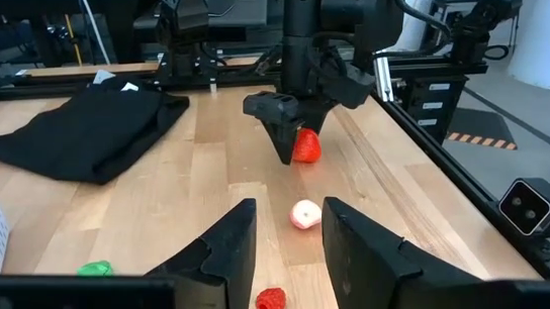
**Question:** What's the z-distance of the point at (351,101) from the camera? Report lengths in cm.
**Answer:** It's 37 centimeters away.

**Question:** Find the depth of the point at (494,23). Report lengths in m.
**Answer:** I'd say 0.64 meters.

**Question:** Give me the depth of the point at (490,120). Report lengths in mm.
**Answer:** 2343 millimeters from the camera.

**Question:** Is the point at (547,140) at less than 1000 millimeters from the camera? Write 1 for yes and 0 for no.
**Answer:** 0

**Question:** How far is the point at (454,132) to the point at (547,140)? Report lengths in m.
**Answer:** roughly 0.55 meters

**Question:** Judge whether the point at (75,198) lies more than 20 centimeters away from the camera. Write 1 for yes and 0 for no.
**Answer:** 1

